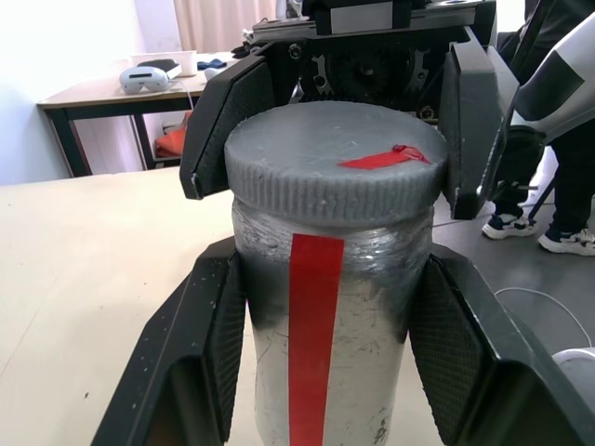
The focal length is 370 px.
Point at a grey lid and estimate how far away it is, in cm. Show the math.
Pixel: (285, 153)
Endpoints: (225, 159), (445, 168)
Apparent size = √((445 - 225)² + (168 - 159)²) = 220 px
True size ≈ 4.2 cm
Depth = focal length × true size / apparent size = 370 × 4.2 / 220 = 7.1 cm
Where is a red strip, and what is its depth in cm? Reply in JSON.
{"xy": [317, 255], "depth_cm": 6.8}
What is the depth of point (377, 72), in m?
0.13
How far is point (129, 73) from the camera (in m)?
1.05
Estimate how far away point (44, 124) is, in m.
0.97
